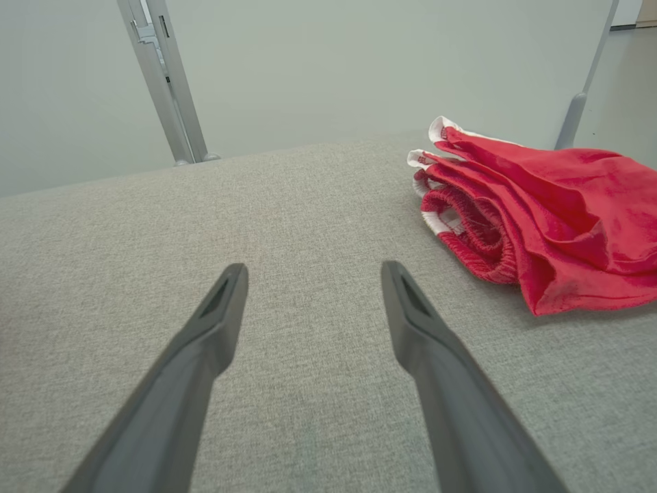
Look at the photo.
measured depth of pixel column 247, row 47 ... 0.593 meters
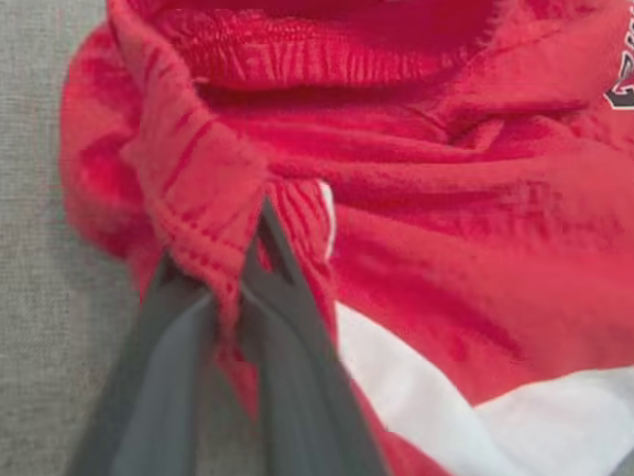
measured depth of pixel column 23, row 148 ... 0.136 meters
